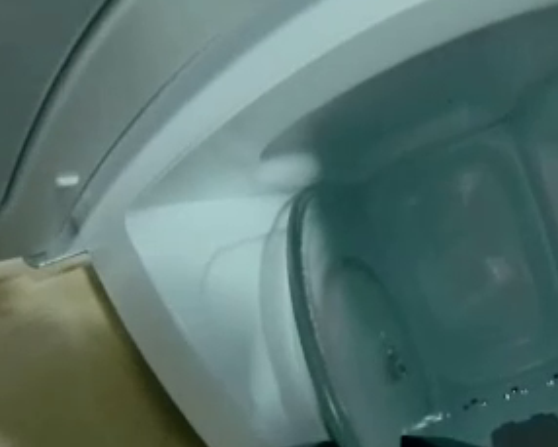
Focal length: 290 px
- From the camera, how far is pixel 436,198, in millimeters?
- Roughly 264 millimeters
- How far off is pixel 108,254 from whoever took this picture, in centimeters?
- Roughly 9.2 centimeters
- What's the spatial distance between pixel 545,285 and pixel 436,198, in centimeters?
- Roughly 15.3 centimeters
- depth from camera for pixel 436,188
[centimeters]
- Roughly 26.4 centimeters
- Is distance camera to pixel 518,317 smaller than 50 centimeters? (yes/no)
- Yes
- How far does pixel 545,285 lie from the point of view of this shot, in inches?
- Roughly 8.5 inches
